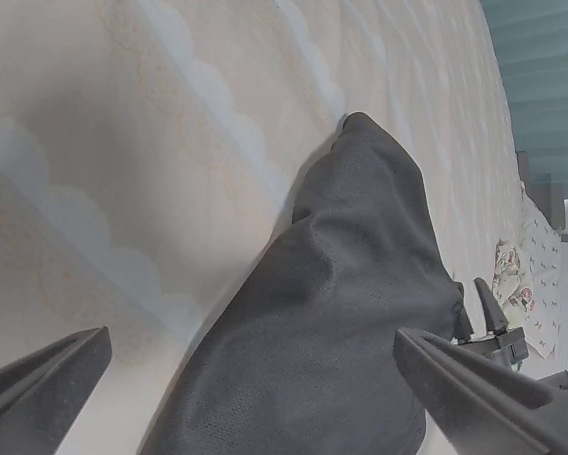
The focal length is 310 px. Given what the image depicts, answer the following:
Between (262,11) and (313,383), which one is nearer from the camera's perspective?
(262,11)

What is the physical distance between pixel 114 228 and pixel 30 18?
7.8 cm

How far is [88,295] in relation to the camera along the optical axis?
0.093 meters

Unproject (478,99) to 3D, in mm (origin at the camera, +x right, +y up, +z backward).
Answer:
(416, 253, -562)

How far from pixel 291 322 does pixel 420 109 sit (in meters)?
0.257

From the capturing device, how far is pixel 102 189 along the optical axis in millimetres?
93

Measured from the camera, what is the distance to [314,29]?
165 mm

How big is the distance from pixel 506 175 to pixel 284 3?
1071 millimetres

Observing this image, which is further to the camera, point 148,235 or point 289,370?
point 289,370

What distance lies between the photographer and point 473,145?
49.5 centimetres

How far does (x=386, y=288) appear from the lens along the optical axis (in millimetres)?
197

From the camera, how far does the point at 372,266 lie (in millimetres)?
184

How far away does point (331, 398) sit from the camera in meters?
0.177

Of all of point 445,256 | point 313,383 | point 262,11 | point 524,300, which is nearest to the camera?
point 262,11

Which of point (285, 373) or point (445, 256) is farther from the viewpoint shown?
point (445, 256)

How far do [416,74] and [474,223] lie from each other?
330mm

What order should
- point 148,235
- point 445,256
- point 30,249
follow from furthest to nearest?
point 445,256, point 148,235, point 30,249

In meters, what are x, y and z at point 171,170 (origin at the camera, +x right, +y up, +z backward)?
(-0.043, 0.021, -0.111)

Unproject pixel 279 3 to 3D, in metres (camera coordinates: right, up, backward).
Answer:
(0.000, 0.122, -0.144)

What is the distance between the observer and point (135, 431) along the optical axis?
0.358ft

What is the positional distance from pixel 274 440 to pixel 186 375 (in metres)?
0.068

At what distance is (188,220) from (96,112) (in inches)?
2.12

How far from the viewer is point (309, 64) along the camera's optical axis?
0.164 m
